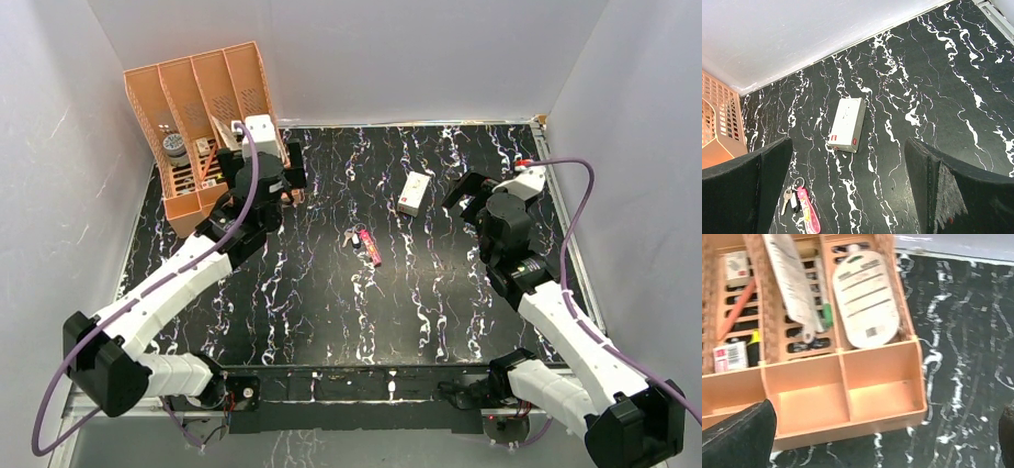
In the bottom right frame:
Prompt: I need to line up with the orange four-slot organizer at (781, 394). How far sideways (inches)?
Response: left: 4.8

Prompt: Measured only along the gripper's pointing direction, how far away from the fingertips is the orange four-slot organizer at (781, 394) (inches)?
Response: 6.7

